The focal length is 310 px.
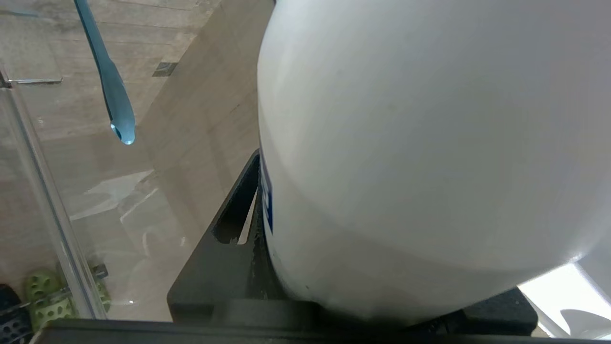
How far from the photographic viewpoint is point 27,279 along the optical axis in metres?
0.468

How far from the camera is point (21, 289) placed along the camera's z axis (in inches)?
18.10

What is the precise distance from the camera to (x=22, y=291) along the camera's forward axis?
1.506 feet
